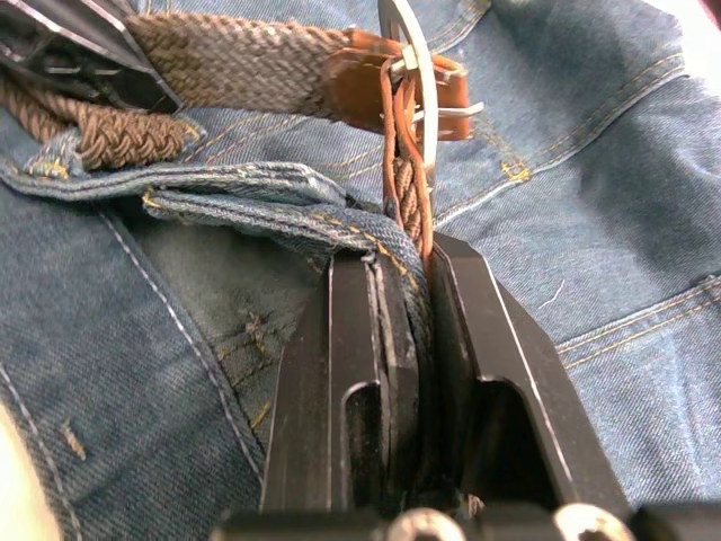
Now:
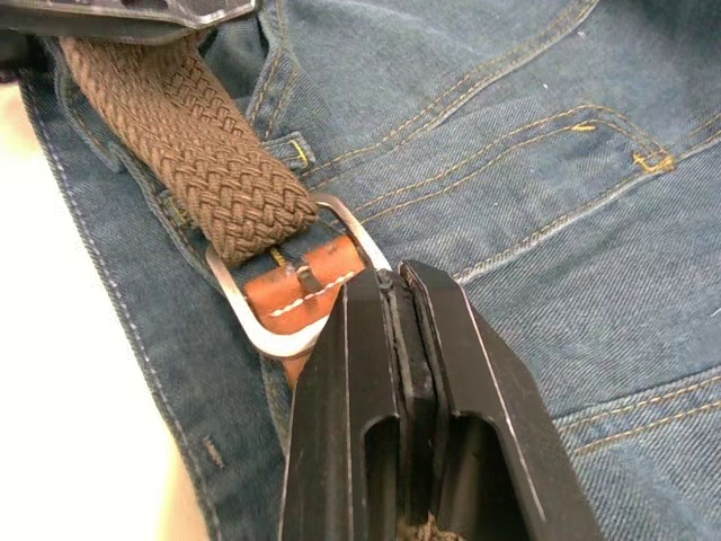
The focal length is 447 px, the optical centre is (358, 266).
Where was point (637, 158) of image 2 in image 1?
[504, 167]
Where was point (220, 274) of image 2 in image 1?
moved
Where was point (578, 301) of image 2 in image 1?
hidden
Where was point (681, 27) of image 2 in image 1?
[539, 59]
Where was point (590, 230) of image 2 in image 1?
[472, 224]
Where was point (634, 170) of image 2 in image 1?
[503, 176]
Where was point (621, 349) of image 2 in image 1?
hidden
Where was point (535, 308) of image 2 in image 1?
hidden
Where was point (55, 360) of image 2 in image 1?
out of view
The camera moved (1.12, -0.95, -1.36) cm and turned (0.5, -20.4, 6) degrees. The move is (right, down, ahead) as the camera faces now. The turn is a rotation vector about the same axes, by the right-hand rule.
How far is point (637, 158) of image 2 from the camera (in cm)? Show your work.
Same point in image 1: (504, 167)
Lens distortion: small
With the camera's turn undone = (504, 167) rotated by (-0.5, 20.4, -6) degrees = (698, 124)
Parallax in x = 698 - 637 = 61 px
Pixels from centre = 698 - 358 = 340 px
Depth = (focal length * move right - pixels from centre * move ahead) / parallax = (447 * 1.12 - 340 * (-1.36)) / 61 = (500.64 - (-462.4)) / 61 = 963.04 / 61 = 15.8 cm
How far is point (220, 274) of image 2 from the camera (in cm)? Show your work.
Same point in image 1: it moved, so can't triangulate
Estimated depth ~ 11.5 cm
